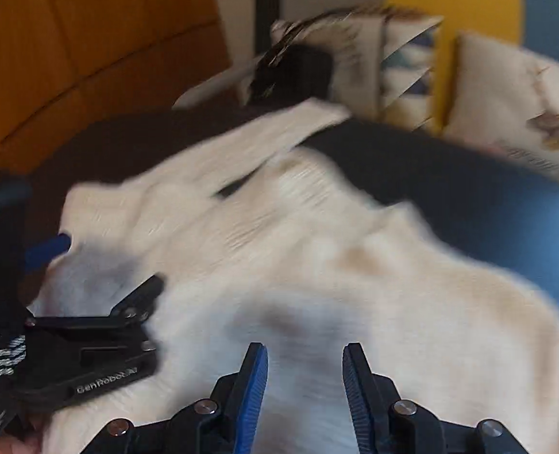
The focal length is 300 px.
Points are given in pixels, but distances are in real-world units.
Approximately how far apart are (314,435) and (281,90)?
73.5 centimetres

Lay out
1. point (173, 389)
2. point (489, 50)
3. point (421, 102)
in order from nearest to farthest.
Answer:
point (173, 389), point (489, 50), point (421, 102)

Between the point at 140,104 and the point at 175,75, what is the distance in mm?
231

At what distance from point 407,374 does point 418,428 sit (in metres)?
0.091

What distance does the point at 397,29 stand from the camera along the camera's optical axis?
573mm

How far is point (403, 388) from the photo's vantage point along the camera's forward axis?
0.129 m

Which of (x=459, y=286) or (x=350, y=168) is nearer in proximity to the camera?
(x=459, y=286)

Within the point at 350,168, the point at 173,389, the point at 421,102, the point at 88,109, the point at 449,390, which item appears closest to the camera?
the point at 449,390

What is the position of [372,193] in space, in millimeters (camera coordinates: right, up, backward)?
(83, 32, -258)

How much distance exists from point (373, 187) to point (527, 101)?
55.8cm

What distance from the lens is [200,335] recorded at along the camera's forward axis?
0.570 ft

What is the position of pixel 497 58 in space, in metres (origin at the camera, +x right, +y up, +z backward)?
(0.482, 0.423, -0.470)

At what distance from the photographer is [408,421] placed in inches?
2.33

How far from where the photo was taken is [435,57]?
0.600 m

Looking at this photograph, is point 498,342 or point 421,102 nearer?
point 498,342

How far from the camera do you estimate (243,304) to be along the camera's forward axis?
0.186m

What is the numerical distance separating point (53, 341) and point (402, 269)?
0.741ft

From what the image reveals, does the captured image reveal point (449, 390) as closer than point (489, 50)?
Yes

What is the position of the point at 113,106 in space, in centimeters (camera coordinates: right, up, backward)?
(-67.8, 51.7, -100.8)

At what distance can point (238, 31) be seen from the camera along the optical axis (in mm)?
1221

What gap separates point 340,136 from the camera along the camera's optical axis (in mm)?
345

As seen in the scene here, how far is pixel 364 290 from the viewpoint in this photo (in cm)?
17.9

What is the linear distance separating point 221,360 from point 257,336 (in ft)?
0.087
